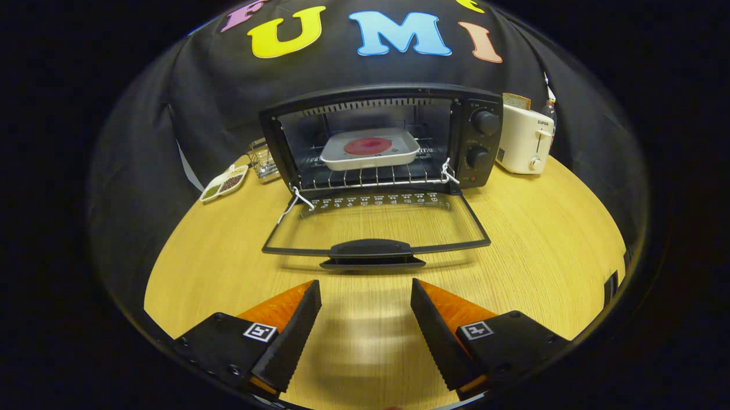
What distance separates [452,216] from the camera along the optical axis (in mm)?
249

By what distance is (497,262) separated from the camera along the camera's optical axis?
0.183 meters

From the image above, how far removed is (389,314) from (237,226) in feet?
1.027

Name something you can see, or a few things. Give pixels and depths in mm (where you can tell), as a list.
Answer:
- wooden tabletop [532, 238]
- wire rack [369, 175]
- white tray [370, 150]: 266 mm

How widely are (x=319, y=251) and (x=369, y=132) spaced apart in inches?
9.90

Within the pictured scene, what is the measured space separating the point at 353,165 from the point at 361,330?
0.748ft

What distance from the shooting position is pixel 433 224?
0.800ft

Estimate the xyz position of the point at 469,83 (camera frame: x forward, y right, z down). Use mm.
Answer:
(516, 404, -555)

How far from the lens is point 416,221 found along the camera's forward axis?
25.4 cm

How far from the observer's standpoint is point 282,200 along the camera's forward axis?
0.342 m

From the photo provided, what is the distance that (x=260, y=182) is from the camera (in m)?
0.412

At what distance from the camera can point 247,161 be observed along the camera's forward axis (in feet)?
1.847

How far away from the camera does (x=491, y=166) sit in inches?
9.49

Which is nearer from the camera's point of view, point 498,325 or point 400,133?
point 498,325

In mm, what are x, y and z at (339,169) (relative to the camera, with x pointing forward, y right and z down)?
(255, -35, -56)

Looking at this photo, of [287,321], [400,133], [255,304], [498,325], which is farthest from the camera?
[400,133]

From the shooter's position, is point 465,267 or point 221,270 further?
point 221,270

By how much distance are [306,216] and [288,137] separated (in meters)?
0.141
